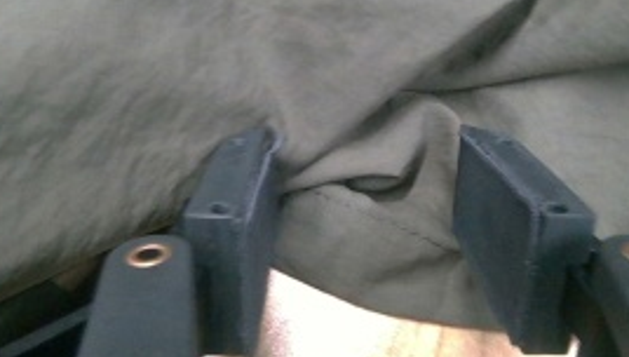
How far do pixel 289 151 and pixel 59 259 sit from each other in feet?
0.14

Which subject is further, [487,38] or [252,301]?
[487,38]

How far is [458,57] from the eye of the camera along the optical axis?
0.10 meters

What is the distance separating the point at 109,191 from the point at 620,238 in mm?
81

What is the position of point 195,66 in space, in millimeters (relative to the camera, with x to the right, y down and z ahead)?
(-22, -21, 95)

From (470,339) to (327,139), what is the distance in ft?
0.14

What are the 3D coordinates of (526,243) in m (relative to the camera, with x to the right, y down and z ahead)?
(0.030, 0.009, 0.073)

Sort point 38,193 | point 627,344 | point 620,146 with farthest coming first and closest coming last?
point 620,146 > point 38,193 > point 627,344

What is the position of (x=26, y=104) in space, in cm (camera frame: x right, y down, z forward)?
(-5.0, -1.3, 8.6)

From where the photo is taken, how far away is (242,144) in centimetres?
9.1

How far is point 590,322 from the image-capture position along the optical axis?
68mm

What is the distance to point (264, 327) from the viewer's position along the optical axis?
0.10 m

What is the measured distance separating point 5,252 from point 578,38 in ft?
0.39

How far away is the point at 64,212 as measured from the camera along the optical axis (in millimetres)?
88

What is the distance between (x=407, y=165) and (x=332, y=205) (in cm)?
1.6

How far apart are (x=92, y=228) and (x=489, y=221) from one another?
0.07m

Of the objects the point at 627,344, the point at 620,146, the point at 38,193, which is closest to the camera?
the point at 627,344

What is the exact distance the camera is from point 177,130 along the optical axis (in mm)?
93

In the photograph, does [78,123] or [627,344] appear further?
[78,123]

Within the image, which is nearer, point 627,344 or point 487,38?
point 627,344

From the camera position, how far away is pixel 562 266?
7.2cm

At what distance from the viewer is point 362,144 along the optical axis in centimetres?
9.8

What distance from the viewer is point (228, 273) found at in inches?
2.81
